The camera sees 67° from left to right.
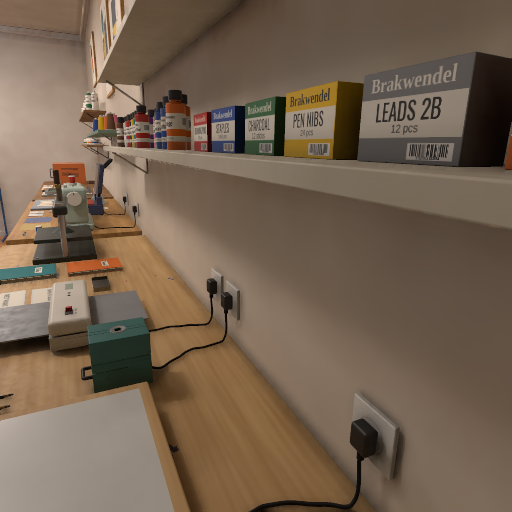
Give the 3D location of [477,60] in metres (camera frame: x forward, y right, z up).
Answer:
(0.239, 0.138, 0.122)

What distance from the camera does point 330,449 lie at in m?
0.663

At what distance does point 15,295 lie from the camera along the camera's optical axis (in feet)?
4.372

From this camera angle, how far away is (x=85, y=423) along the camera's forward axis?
0.651 metres

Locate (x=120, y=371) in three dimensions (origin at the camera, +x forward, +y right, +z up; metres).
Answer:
(0.813, -0.286, -0.244)

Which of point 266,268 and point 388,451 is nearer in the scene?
point 388,451

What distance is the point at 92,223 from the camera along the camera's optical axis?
2.344 m

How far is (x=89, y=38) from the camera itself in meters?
4.704

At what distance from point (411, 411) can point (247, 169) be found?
0.362 metres

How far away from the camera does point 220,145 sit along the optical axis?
2.106 feet

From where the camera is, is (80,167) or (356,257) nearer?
(356,257)

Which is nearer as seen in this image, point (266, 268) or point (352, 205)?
point (352, 205)

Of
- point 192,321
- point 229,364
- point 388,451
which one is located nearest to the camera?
point 388,451

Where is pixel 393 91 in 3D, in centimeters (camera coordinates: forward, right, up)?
(29.7, 10.6, 12.7)

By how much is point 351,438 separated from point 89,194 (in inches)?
156.49

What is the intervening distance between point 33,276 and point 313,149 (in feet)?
4.688

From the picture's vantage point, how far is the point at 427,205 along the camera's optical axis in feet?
0.618

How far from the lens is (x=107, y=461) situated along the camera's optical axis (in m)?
0.574

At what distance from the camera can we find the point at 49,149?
19.202ft

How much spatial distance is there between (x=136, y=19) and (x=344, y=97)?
0.797 meters

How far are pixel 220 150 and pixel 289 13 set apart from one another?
25.6 cm

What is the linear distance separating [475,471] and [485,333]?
0.154 metres

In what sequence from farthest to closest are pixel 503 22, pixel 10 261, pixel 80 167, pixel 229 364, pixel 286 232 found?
pixel 80 167, pixel 10 261, pixel 229 364, pixel 286 232, pixel 503 22
